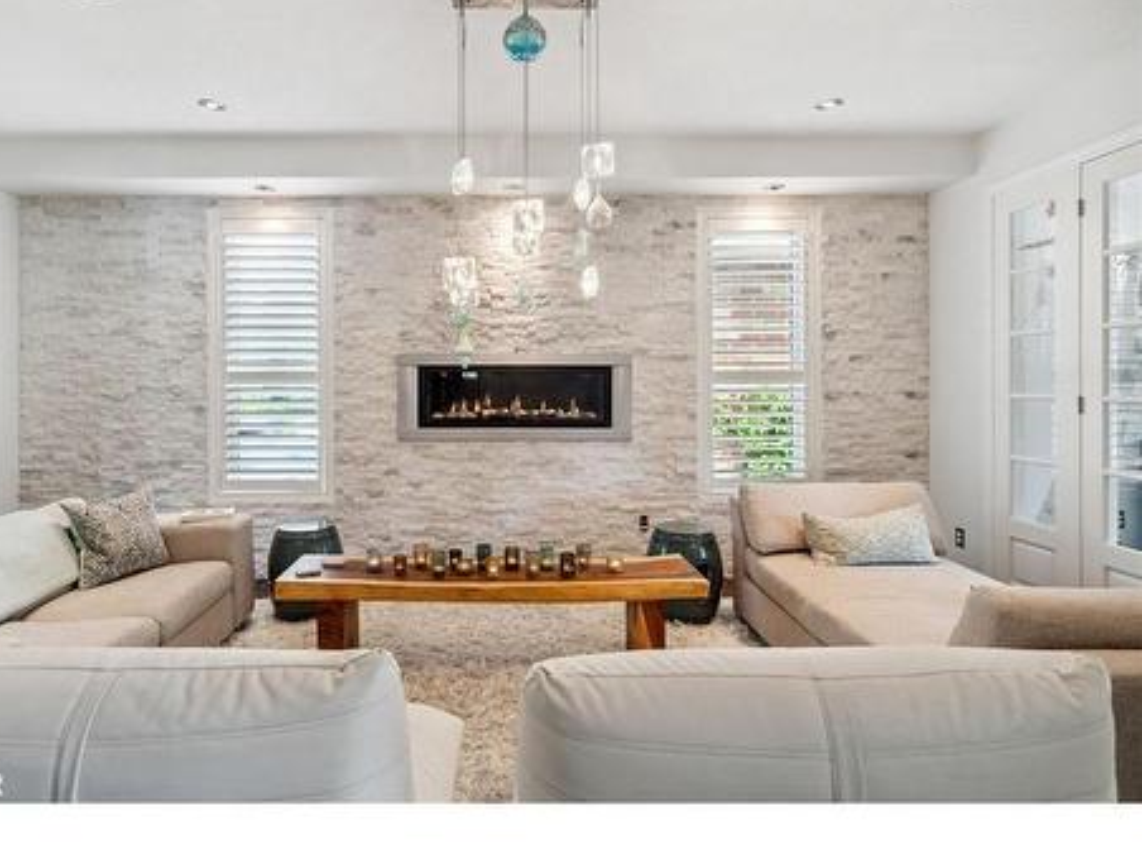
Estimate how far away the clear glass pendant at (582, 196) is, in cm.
272.3
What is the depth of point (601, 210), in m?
2.764
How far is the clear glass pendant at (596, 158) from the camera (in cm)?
266.0
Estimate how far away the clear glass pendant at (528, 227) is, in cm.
283.6
